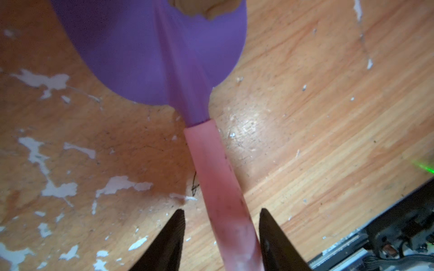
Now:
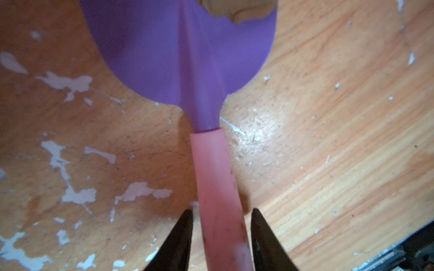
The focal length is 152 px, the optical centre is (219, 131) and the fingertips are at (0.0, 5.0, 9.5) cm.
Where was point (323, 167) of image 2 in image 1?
[294, 160]
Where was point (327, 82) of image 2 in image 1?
[295, 83]
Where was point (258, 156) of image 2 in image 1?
[233, 151]
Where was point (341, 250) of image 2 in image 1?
[312, 235]
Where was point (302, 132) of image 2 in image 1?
[273, 129]
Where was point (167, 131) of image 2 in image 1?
[146, 127]
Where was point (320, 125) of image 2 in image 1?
[290, 123]
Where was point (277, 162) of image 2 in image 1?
[252, 156]
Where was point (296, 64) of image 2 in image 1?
[267, 67]
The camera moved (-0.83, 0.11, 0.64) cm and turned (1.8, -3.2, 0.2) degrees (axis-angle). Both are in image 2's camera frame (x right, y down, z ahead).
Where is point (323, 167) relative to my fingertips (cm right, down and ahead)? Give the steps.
In image 1: (294, 160)
Lens distortion: small, but non-square pixels can throw off triangulation
Depth by eye ~ 9.9 cm
Right of the camera = (x - centre x) * depth / focal length = (323 - 219) * 9.9 / 152 = 6.8 cm
Down from the camera = (y - centre y) * depth / focal length = (167 - 131) * 9.9 / 152 = 2.3 cm
Offset = (right, down, depth) - fingertips = (6.8, 2.3, 9.9) - (0.0, 5.0, 9.5) = (6.8, -2.7, 0.4) cm
Between the fingers? no
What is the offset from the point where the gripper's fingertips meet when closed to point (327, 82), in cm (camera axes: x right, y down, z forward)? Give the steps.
In image 1: (295, 83)
Lens distortion: small
Corrected for the turn = (295, 83) rotated by (-1.8, 3.2, -0.2) degrees = (305, 87)
Shift in x = 305 - 327 = -22 px
Pixels from centre = 305 - 219 = 86 px
Depth = (focal length * move right - pixels from centre * move ahead) / shift = (152 * (-0.83) - 86 * 0.64) / (-22) = (-126.16 - 55.04) / (-22) = -181.2 / (-22) = 8.2 cm
Right of the camera ~ 5.8 cm
Down from the camera ~ -2.5 cm
Offset = (right, down, depth) - fingertips = (5.8, -2.5, 8.2) - (0.0, 5.0, 9.5) = (5.8, -7.5, -1.3) cm
Between the fingers? no
